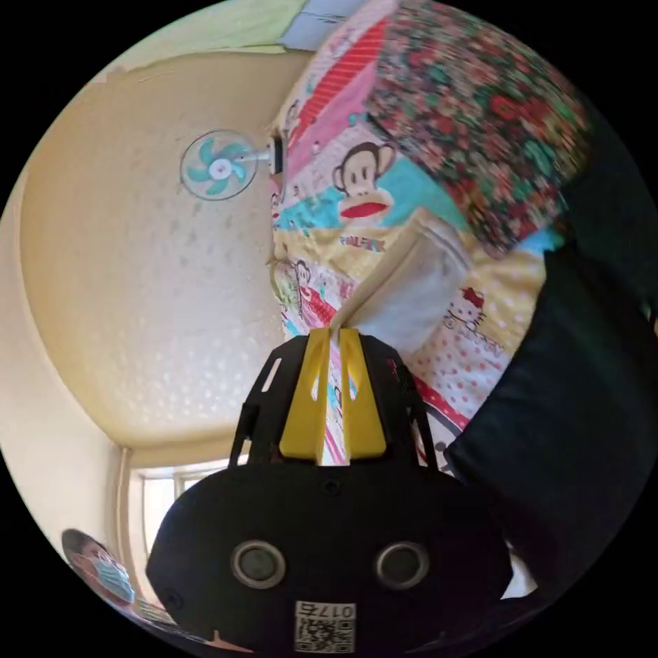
Prompt: Which object lies further away from the lens, the surface at <171, 400> or the surface at <158, 275>?
Response: surface at <171, 400>

Prompt: If I'm looking through this camera, how far away is the surface at <239, 376>, in cm? Number only.
Response: 161.8

Prompt: Taking 70 centimetres as the threshold, is the surface at <332, 288> beyond it from the camera?
Response: No.

Prompt: the camera and the surface at <435, 411> more than 14 centimetres apart?
Response: Yes.

Prompt: Distance from camera: which is greater, the surface at <161, 308> or the surface at <274, 494>?
Response: surface at <161, 308>

